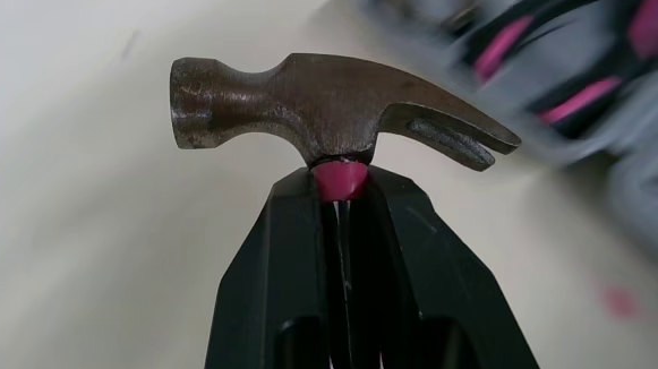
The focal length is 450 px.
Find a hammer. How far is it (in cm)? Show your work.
Position in the image: (318, 108)
Endpoints: (172, 119), (518, 138)
Span in the image = √((518 − 172)² + (138 − 119)²) = 347 px
Physical span ≈ 7.4 cm
Distance from the camera = focal length × physical span ÷ span in the image = 450 × 7.4 ÷ 347 = 9.6 cm
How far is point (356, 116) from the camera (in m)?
0.091
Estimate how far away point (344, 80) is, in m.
0.093
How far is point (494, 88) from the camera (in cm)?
18.3
